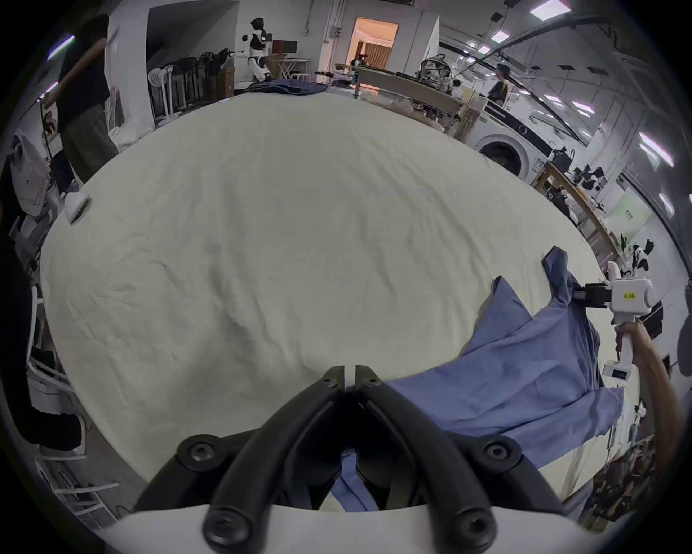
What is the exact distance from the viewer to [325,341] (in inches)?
6.28

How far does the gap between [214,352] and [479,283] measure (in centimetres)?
29.9

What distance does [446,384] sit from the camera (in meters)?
0.155

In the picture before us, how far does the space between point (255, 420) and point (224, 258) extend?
143 mm

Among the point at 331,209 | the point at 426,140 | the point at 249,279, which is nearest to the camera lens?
the point at 249,279

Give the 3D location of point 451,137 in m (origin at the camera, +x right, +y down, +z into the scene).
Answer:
(0.454, -0.601, 0.675)

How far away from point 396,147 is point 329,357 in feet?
1.488

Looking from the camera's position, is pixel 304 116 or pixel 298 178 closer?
pixel 298 178

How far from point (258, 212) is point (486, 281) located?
29.9 centimetres

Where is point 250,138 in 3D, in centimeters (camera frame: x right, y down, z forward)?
(-18.2, -26.4, 30.4)

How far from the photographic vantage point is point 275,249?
0.628 ft

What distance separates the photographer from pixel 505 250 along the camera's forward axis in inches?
11.41

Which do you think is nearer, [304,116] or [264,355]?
[264,355]

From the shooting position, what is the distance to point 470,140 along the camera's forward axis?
39.41 inches

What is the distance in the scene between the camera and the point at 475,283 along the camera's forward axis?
0.758 feet

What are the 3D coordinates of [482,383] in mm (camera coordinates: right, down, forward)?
(137, 108, 160)

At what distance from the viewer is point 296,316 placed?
16.4 centimetres

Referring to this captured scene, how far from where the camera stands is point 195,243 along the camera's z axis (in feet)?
0.567

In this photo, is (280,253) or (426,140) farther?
(426,140)

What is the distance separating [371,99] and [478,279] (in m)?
1.951

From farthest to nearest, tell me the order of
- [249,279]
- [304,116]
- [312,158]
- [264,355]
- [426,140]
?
1. [426,140]
2. [304,116]
3. [312,158]
4. [249,279]
5. [264,355]

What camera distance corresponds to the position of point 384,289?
19.7 cm
